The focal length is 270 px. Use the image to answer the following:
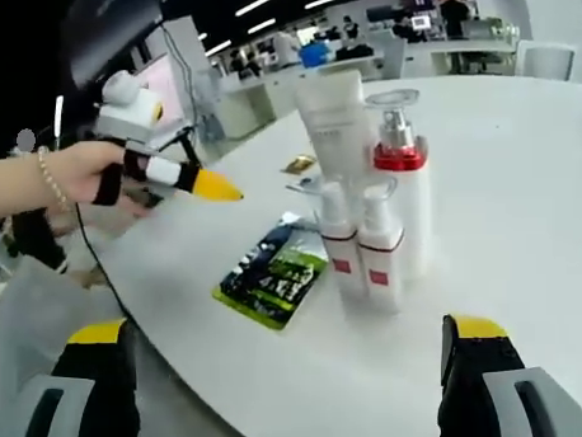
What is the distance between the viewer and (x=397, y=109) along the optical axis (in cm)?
15.9

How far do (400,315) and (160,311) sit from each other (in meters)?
0.29

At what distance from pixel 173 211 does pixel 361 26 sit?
540.0cm

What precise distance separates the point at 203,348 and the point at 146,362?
8.9 cm

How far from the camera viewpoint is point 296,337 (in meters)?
0.23

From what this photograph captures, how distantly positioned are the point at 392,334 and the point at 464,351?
14.3 cm

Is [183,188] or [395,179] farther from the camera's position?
[183,188]

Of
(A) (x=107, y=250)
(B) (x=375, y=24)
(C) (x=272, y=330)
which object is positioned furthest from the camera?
(B) (x=375, y=24)

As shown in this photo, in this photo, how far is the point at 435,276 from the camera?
0.23 meters

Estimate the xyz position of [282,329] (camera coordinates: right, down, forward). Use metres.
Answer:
(-0.008, 0.106, 0.241)

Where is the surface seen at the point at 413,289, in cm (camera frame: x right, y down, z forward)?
(11.4, 6.7, 22.7)

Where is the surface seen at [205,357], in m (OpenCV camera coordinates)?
(-0.085, 0.142, 0.237)

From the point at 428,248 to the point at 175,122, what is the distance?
2.521 feet

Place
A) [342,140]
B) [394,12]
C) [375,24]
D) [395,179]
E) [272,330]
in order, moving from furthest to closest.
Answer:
1. [375,24]
2. [394,12]
3. [272,330]
4. [342,140]
5. [395,179]

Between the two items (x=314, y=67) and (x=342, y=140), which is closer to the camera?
(x=342, y=140)

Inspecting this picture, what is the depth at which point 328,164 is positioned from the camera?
8.60 inches

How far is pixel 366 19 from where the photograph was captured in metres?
3.99

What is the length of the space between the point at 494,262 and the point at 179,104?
0.81 meters

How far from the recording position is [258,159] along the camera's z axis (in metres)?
0.65

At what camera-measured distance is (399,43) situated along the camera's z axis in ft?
5.55

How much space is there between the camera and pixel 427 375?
15.8cm

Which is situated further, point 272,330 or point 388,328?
point 272,330

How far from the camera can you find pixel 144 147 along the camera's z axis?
24.8cm
